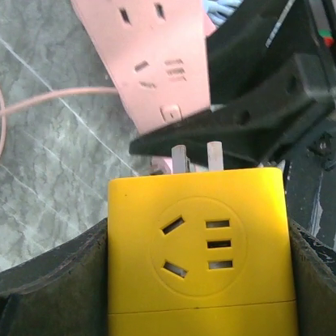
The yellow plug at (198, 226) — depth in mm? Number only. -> 110
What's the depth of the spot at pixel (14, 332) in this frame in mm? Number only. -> 69
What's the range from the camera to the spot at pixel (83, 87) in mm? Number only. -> 340
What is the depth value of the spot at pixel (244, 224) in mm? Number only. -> 108
